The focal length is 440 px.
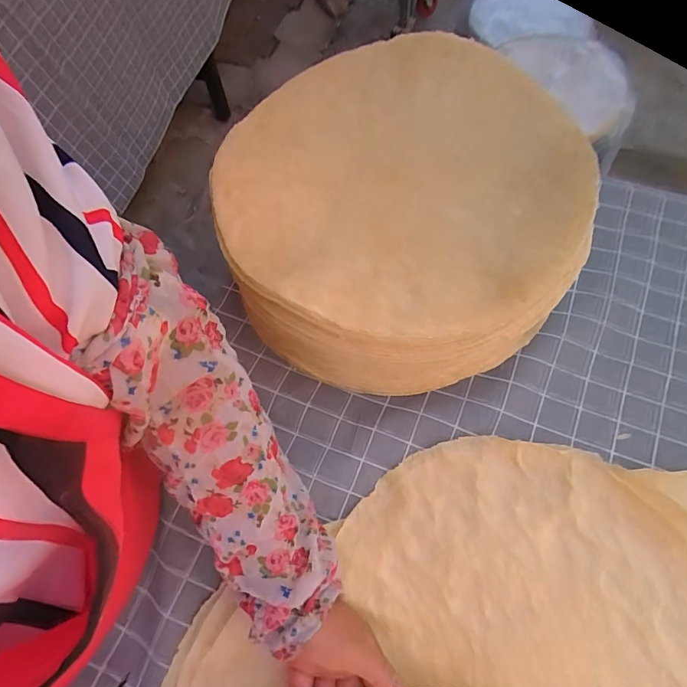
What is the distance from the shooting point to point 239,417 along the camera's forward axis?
12.39 inches

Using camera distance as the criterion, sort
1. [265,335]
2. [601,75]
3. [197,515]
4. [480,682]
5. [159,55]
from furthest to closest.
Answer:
[159,55] > [601,75] > [265,335] > [480,682] > [197,515]

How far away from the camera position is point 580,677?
1.235 feet

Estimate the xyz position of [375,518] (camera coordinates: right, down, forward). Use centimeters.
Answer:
(3.2, 17.6, 43.9)

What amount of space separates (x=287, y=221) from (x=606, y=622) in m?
0.470

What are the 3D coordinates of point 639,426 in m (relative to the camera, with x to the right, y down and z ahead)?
(0.320, 0.089, 0.473)

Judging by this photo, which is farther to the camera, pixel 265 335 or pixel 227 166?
pixel 265 335

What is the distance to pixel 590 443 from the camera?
1.535ft

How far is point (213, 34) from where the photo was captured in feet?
4.183

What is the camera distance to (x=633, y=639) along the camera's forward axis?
0.386m

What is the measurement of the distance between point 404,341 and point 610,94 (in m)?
1.016

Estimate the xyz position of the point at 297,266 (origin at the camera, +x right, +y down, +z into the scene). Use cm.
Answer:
(-4.2, -7.0, 39.4)

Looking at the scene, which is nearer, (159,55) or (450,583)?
(450,583)

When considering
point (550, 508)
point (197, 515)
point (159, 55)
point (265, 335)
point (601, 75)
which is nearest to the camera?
point (197, 515)

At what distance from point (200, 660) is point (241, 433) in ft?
0.815

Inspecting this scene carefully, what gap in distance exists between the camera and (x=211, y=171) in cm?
44.1

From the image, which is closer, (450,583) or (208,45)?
(450,583)

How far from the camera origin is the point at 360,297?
38.2cm

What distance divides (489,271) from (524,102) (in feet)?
0.705

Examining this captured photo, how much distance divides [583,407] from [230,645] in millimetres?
433

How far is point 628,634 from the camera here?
0.387m

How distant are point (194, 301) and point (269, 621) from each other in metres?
0.250

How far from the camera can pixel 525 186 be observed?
1.435 ft
